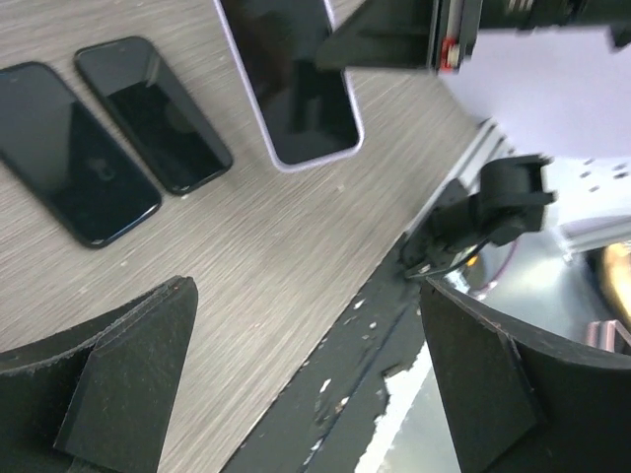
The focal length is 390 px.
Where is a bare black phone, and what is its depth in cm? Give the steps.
Location: (123, 71)
Endpoints: (104, 43), (206, 183)
Size in the image = √((206 − 104)² + (183 − 43)²) = 173 px
Actual size ≈ 15.1 cm
Depth = focal length × actual size / size in the image = 390 × 15.1 / 173 = 34.0 cm
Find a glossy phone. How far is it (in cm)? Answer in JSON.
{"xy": [306, 105], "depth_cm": 28.6}
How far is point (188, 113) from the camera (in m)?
0.364
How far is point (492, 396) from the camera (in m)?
0.091
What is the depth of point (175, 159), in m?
0.343
